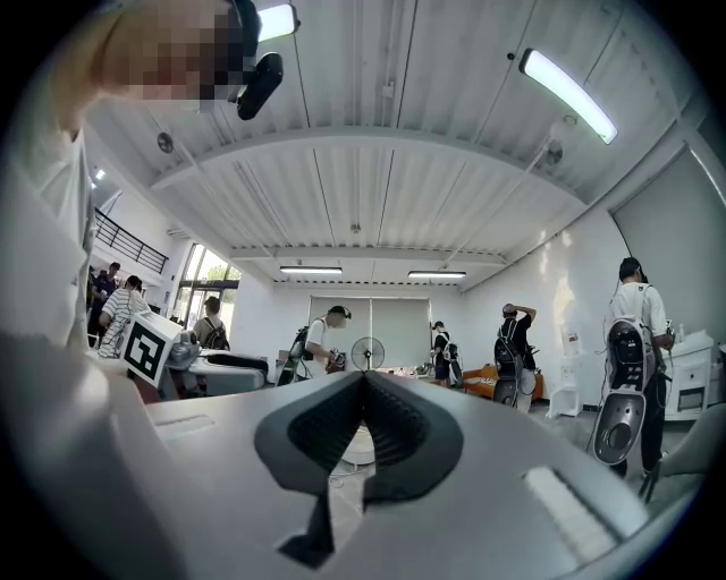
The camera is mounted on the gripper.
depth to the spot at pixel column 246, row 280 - 15 ft
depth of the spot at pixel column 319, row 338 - 6 ft
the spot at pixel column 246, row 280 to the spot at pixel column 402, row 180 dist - 17 ft
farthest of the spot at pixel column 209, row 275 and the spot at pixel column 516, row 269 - the spot at pixel column 209, row 275
